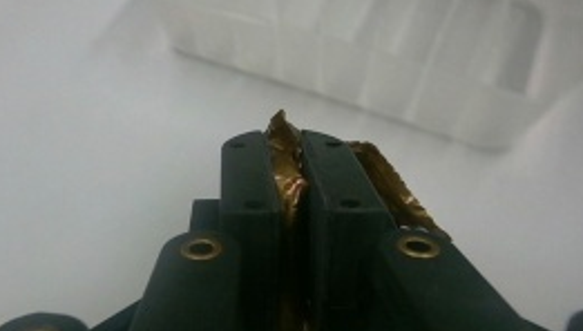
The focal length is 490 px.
**How far off is the spot at pixel 423,1 from whoever took this picture in mm?**
Maybe 329mm.

**How far off is the bin at 400,21 from whoever took this picture in mm?**
Maybe 318mm.

**How far off is the spot at pixel 128,133 from whoever took this picture in mm?**
Maybe 267mm.

**How far off is the spot at pixel 166,34 from whoever took this picture in mm?**
Maybe 293mm.

**How far off is the spot at pixel 331,108 from whoever took this picture in mm?**
Maybe 278mm.

**How far off is the spot at pixel 405,162 from whoever took this picture in mm?**
Maybe 261mm.

**Give an estimate of the distance between the spot at pixel 581,294 and the bin at 400,21. Answer in mm.**
I'd say 186mm.

